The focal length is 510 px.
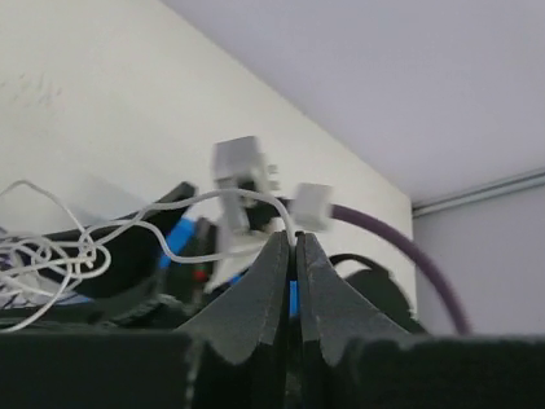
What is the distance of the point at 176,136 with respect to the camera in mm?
677

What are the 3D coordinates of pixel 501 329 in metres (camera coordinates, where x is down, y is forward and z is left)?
(0.246, 0.987, -0.452)

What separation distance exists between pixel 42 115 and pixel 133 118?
116 millimetres

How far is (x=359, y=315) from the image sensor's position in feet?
0.276

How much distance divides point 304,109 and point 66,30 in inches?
17.47

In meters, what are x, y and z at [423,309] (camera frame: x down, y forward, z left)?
(0.229, 1.099, -0.330)

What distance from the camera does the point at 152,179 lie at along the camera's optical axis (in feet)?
2.060

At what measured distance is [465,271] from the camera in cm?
108.2

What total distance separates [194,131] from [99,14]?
18.8 cm

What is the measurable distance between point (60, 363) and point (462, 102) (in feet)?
3.009

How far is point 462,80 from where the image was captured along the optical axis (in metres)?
0.814

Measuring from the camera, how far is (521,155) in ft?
3.275

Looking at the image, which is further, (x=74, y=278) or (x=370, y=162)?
(x=370, y=162)

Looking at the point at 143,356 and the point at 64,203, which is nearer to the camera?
the point at 143,356

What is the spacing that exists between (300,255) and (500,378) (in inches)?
3.50

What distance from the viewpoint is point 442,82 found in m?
0.821

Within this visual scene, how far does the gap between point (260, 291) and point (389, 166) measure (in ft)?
3.325

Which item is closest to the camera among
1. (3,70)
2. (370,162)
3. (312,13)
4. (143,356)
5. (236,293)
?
(143,356)

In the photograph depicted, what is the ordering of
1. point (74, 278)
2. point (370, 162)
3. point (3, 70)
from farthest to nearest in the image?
1. point (370, 162)
2. point (3, 70)
3. point (74, 278)

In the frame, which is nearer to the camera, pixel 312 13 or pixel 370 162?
pixel 312 13

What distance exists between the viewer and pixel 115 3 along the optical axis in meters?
0.653

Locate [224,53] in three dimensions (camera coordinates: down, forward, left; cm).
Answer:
(-23.8, 79.6, 7.5)

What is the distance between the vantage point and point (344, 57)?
30.97 inches
